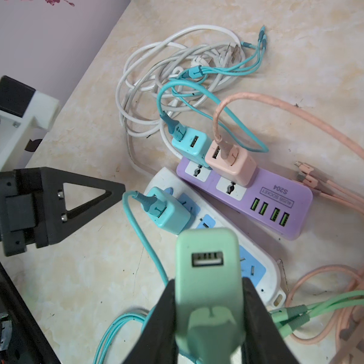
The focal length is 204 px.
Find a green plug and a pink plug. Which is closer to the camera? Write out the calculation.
Green plug: at (207, 252), depth ≈ 7.9 cm
Pink plug: at (230, 164), depth ≈ 18.1 cm
Compare the depths: 7.9 < 18.1
Closer to the camera: green plug
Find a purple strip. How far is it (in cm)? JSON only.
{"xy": [273, 202], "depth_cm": 20.4}
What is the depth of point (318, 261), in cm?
19.9
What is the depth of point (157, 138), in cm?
34.4
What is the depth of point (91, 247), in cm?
31.6
